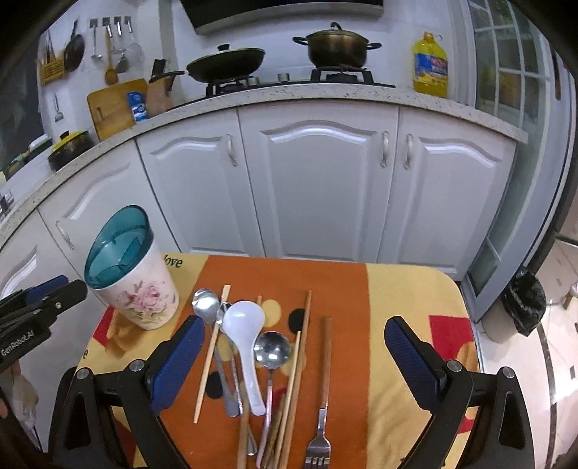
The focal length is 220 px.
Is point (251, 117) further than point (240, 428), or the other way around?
point (251, 117)

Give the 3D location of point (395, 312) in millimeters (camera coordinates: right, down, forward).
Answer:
(136, 73, 261)

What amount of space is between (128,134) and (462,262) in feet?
4.554

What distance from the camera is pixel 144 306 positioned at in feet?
0.769

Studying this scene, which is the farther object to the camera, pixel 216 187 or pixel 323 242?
pixel 323 242

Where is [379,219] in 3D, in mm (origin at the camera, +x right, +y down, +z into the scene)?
(294, -122, 688)

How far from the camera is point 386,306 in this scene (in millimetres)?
271

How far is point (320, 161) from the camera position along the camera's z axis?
1.945 feet

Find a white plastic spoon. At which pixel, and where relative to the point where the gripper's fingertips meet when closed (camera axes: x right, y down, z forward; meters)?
(244, 332), offset (-0.056, 0.053, 0.120)

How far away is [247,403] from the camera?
19.7 cm

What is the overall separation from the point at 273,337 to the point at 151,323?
0.179 m

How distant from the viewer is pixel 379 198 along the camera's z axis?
0.635m

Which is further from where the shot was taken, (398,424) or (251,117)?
(251,117)

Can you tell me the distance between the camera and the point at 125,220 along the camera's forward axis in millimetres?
254

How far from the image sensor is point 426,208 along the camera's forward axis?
61.5 cm

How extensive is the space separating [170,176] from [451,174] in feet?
3.143

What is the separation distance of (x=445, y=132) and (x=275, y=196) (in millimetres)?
571

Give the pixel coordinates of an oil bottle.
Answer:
(430, 65)

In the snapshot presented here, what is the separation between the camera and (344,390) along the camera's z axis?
200 mm

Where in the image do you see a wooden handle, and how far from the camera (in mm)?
(323, 397), 192 mm

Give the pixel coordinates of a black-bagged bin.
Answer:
[524, 303]
